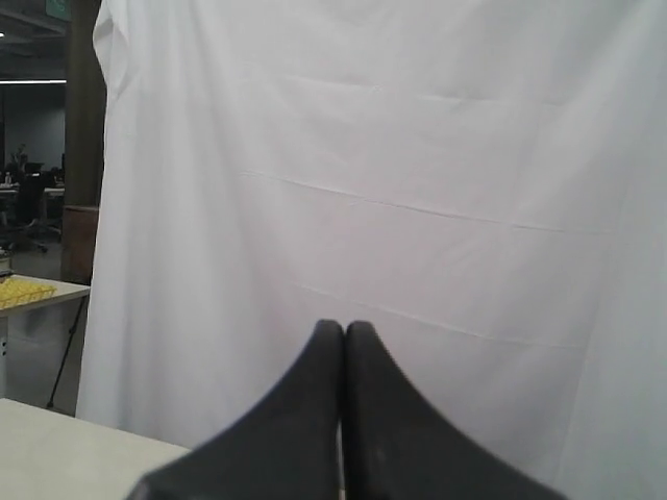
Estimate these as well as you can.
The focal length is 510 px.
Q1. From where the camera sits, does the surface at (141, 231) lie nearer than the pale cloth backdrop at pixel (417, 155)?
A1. no

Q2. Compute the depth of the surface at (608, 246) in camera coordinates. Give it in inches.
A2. Maybe 33.2 inches.

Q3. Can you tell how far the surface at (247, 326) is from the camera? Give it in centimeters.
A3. Roughly 100.3 centimeters.

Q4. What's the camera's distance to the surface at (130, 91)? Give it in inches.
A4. Depth: 39.2 inches.

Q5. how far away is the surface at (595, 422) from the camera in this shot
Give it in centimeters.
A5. That's 86.1 centimeters.

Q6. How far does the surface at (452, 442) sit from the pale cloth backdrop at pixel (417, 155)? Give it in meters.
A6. About 0.848 meters, straight-line.

